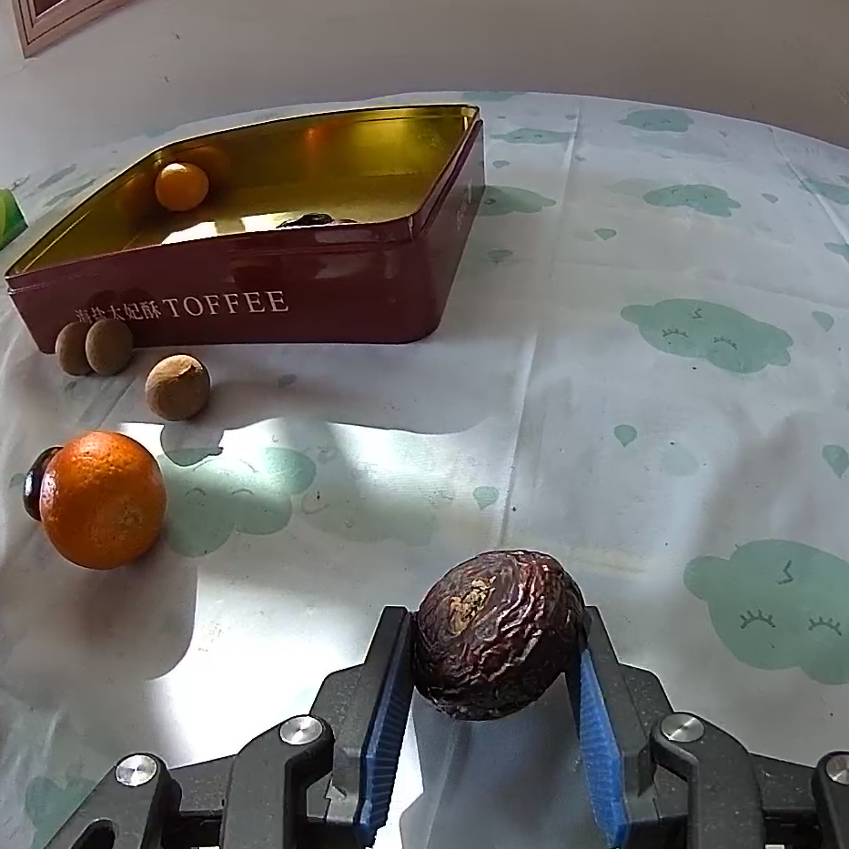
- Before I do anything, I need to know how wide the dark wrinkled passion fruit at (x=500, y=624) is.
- I'd estimate 0.037m.
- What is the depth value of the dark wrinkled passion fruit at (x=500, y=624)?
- Roughly 0.102m from the viewpoint.
